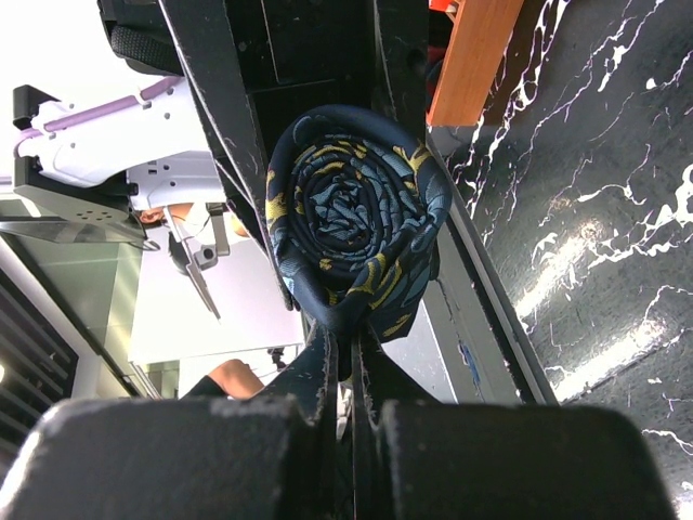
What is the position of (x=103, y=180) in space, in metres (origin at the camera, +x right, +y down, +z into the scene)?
(-0.223, -0.076, 0.379)

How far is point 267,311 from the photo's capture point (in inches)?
97.57

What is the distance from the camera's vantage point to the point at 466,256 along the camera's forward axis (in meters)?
0.44

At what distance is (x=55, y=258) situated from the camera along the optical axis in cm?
336.5

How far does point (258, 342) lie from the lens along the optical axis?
7.954 ft

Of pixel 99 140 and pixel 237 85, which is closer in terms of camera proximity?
pixel 237 85

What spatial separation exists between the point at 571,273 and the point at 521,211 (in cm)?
7.2

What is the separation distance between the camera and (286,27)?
15.8cm

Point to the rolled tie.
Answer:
(353,216)

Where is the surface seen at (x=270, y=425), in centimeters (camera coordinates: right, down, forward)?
(-0.6, 1.3, 3.3)

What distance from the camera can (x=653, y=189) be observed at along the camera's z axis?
22.9 centimetres

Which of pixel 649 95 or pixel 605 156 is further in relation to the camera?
pixel 605 156

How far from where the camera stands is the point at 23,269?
3.36 m

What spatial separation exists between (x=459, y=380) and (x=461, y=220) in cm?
17.9

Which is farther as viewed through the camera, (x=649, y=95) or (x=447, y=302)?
(x=447, y=302)

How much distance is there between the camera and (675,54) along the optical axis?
212 mm

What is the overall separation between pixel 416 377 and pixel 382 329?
50.7 cm
